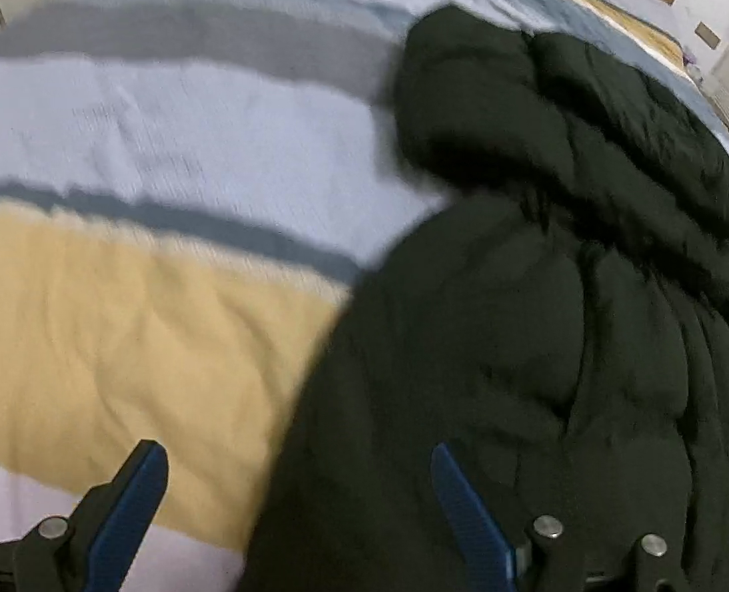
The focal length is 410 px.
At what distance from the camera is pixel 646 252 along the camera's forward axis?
276 mm

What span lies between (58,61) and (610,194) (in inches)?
21.29

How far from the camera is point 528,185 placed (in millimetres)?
275

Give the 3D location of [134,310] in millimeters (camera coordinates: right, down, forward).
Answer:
(-141, 7, 225)

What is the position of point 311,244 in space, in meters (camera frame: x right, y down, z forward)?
(-0.035, -0.035, 0.270)

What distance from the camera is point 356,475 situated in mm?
176

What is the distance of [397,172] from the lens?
324 mm

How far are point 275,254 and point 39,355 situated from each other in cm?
16.9

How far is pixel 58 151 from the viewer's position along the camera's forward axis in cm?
25.7

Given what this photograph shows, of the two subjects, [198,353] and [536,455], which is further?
[198,353]

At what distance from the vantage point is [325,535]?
0.164 m

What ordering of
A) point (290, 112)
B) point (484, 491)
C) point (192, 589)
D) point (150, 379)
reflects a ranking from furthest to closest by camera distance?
point (290, 112) → point (150, 379) → point (192, 589) → point (484, 491)

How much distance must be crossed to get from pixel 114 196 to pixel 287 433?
0.209 metres

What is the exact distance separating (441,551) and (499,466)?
0.050 m

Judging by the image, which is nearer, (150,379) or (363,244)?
(150,379)

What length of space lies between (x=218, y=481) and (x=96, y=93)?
35.6cm

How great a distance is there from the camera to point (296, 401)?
21.8cm

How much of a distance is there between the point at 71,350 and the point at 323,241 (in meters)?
0.180

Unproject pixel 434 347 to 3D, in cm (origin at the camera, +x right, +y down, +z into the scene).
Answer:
(3.7, 2.7, 21.2)

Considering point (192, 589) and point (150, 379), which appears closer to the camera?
point (192, 589)

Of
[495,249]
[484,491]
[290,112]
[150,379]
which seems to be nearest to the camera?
[484,491]

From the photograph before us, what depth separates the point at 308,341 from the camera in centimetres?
23.9

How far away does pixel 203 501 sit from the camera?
189mm
